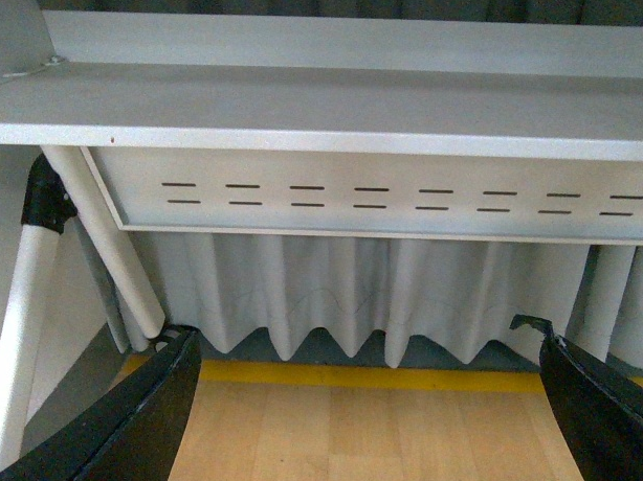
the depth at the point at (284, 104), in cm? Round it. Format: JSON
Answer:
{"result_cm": 48}
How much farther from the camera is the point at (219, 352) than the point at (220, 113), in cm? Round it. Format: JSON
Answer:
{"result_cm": 41}
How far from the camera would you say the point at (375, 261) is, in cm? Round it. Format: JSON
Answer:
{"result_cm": 74}
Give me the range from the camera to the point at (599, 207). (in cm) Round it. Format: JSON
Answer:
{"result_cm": 58}
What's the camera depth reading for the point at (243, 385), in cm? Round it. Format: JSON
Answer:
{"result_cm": 80}
